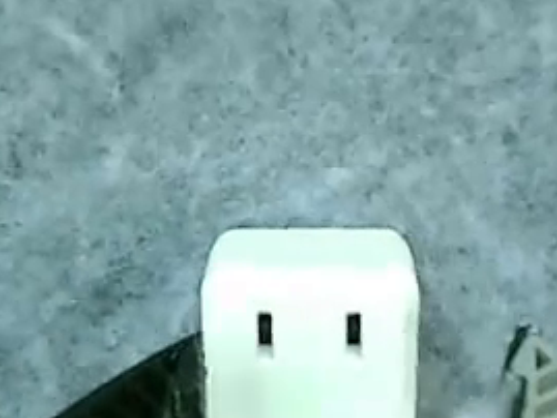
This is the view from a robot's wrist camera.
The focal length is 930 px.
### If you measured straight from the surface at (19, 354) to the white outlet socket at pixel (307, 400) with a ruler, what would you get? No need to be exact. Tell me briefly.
About 5 centimeters, straight-line.

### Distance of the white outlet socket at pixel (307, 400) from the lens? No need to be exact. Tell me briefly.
13 centimeters or so.

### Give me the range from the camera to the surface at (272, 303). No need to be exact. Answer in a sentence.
I'd say 13 centimeters.

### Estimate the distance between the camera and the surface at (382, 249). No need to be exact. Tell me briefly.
13 centimeters, roughly.

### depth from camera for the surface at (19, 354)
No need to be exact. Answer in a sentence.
It's roughly 15 centimeters from the lens.

